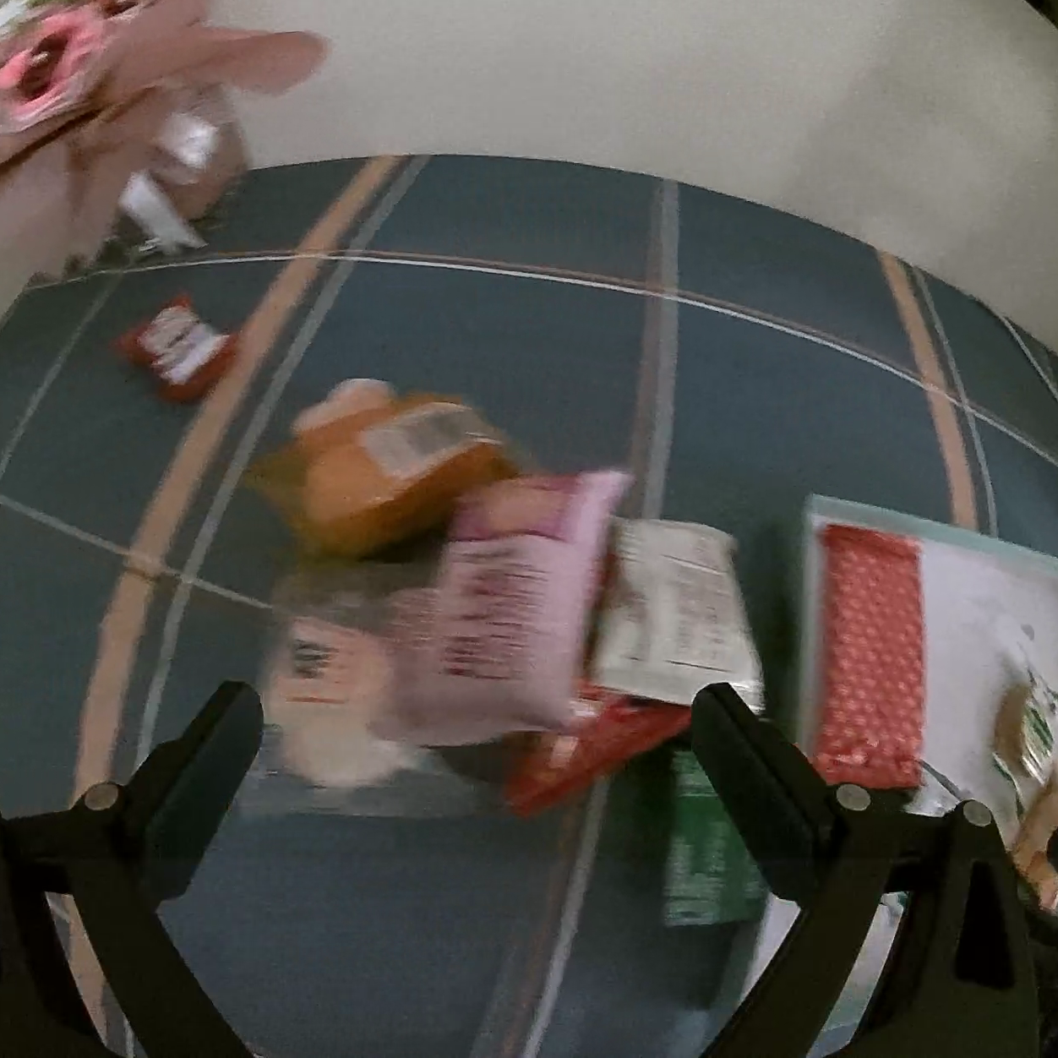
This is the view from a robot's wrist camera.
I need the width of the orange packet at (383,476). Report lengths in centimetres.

approximately 8.1 cm

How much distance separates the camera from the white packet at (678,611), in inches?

approximately 6.6 in

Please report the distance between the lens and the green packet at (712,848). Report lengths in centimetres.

approximately 14.2 cm

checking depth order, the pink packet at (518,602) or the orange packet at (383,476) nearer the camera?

the pink packet

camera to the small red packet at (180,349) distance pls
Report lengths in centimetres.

approximately 25.1 cm

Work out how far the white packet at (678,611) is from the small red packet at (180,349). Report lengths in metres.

approximately 0.284 m

